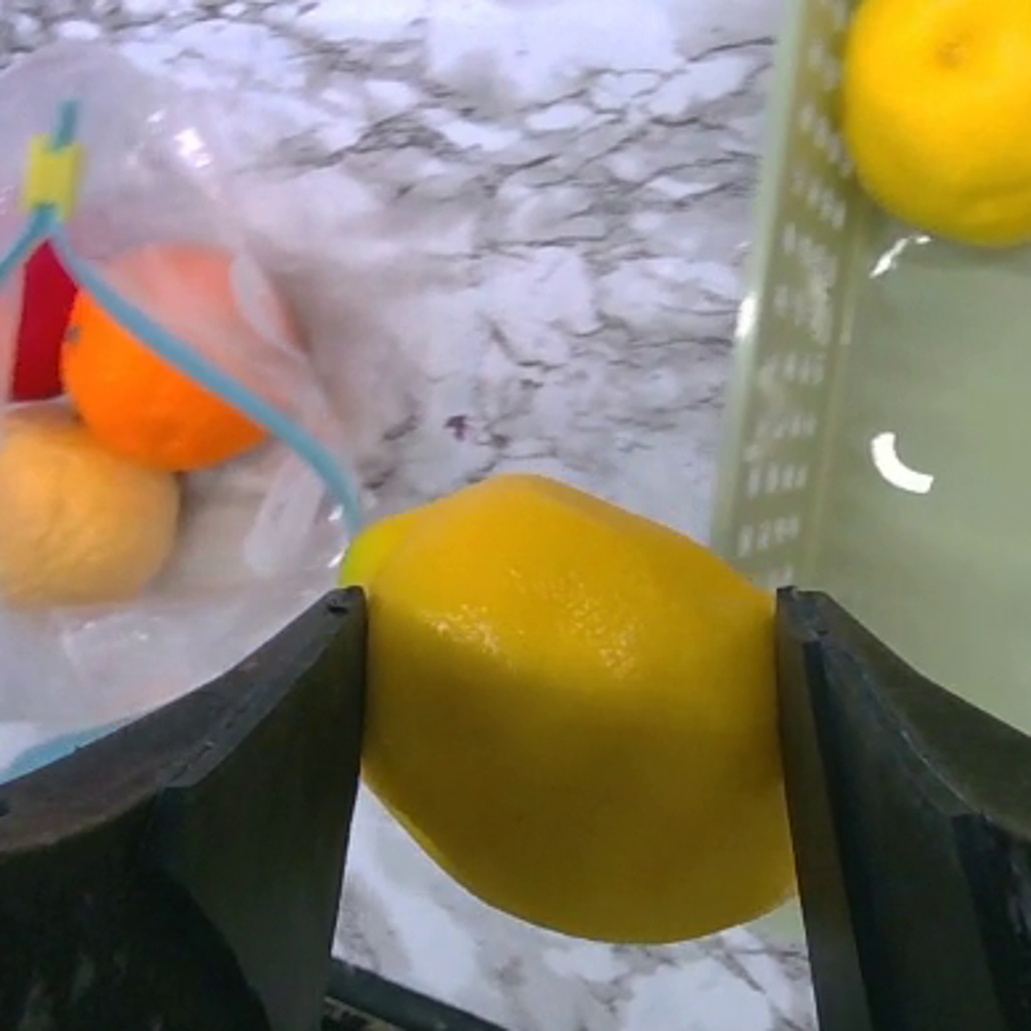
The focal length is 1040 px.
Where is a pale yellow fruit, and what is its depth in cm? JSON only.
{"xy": [70, 523], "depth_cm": 34.3}
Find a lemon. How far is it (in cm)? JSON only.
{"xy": [576, 730], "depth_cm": 12.8}
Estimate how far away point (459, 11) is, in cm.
35.7
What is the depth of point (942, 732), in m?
0.090
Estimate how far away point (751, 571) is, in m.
0.270
